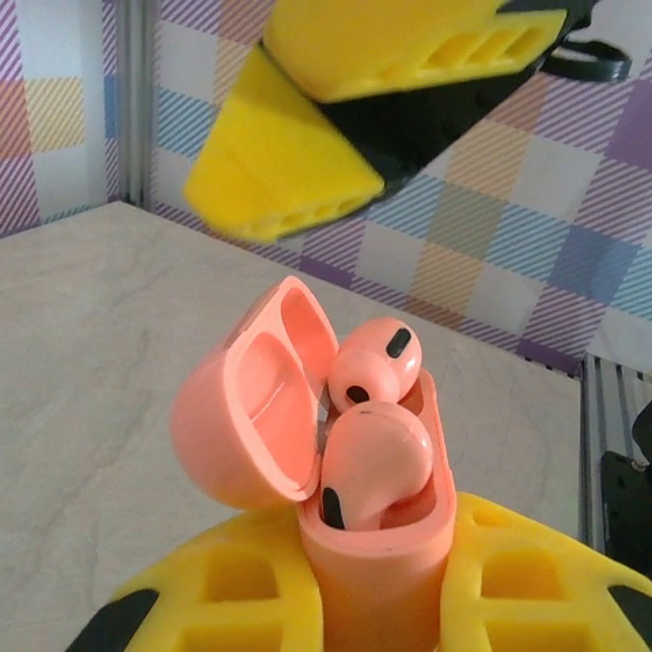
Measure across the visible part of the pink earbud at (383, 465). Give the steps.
Real size ≈ 1.4 cm
Endpoints: (322, 465), (431, 465)
Size in pixels = 431 - 322 = 109 px
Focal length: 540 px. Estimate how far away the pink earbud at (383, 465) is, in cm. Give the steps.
Depth = focal length × real size / size in pixels = 540 × 1.4 / 109 = 6.9 cm
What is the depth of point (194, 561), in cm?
6.5
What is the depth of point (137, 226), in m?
0.74
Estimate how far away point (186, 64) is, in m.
0.75
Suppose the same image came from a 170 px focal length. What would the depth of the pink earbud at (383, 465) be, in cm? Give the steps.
Depth = focal length × real size / size in pixels = 170 × 1.4 / 109 = 2.2 cm
